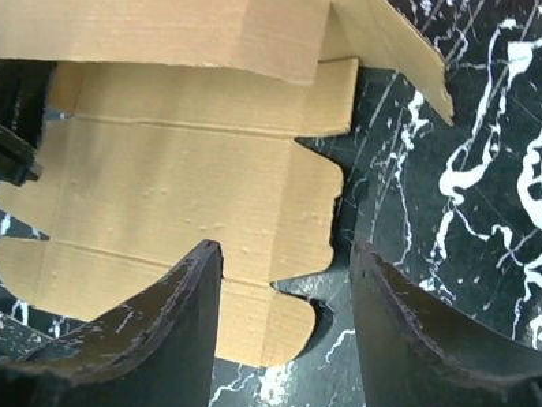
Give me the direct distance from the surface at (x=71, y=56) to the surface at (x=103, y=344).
It's about 23.5 cm.
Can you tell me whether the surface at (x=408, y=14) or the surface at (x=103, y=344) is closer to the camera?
It looks like the surface at (x=103, y=344) is nearer.
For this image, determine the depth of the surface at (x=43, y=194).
Approximately 39.6 cm.
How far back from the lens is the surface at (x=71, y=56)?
Close to 28.0 cm.
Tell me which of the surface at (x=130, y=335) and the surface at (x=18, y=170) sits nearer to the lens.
The closer one is the surface at (x=130, y=335).
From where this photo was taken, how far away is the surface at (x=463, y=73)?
I'd estimate 29.3 cm.
